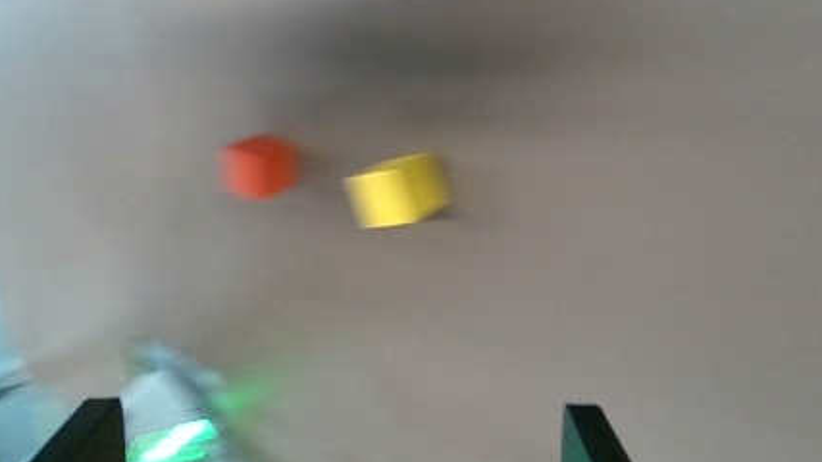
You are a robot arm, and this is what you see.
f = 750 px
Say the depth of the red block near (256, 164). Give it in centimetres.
Approx. 76.1 cm.

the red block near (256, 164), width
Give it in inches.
Approx. 3.1 in.

